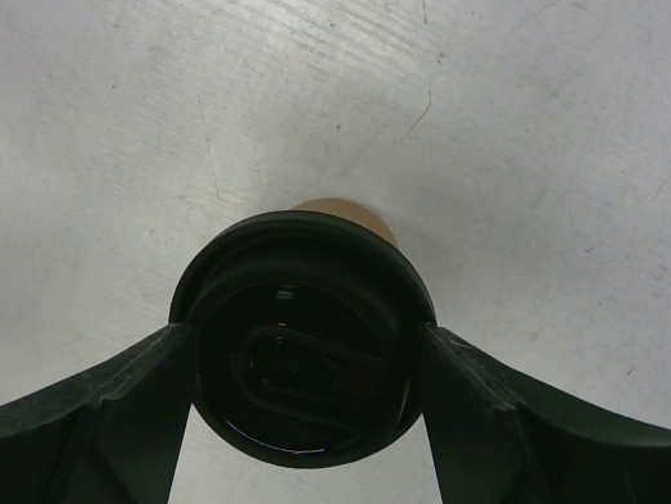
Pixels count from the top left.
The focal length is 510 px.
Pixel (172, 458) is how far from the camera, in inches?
Maybe 4.9 in.
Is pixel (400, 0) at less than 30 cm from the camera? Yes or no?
Yes
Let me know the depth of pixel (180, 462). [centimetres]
Maybe 29.3 cm.
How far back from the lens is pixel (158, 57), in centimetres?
22.3 cm.
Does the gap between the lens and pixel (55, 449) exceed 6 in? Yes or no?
No
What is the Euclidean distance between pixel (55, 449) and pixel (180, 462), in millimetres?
Best guess: 252 mm.
